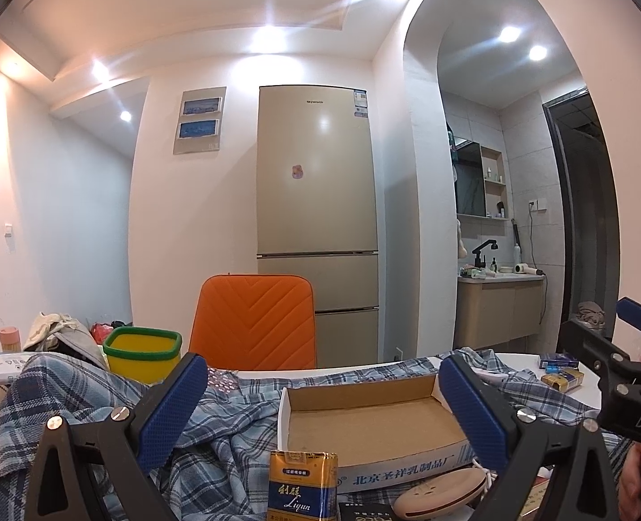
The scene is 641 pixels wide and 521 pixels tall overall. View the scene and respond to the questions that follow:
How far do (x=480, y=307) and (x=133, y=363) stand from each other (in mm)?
1555

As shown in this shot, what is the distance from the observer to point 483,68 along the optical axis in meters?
1.415

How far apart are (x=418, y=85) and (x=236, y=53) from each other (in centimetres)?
131.7

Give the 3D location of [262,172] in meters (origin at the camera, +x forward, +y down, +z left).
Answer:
(1.110, -0.373, 0.245)

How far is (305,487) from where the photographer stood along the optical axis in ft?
0.479

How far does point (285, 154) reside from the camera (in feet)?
3.683

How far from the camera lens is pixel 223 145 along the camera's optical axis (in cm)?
156.1

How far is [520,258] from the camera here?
1.757m

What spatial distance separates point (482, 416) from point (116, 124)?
10.786 ft

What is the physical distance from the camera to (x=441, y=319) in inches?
52.11

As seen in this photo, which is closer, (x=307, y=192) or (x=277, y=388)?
(x=277, y=388)

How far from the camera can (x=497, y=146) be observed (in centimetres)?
188.4

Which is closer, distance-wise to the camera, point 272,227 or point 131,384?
point 131,384

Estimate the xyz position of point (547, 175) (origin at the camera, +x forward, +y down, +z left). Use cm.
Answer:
(148.7, -67.5, -171.7)

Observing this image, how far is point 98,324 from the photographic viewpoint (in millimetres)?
2092

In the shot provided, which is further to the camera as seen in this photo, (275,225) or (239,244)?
(239,244)

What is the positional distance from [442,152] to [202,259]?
1.511 m

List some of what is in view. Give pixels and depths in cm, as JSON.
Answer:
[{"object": "yellow bin", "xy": [143, 353], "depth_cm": 34.0}, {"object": "gold cigarette pack", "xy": [302, 501], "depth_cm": 13.9}, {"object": "empty shallow cardboard box", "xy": [367, 420], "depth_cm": 32.7}, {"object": "blue plaid shirt", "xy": [233, 429], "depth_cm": 27.3}, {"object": "fridge", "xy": [318, 209], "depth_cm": 114.6}, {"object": "orange chair", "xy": [255, 321], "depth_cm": 70.6}]
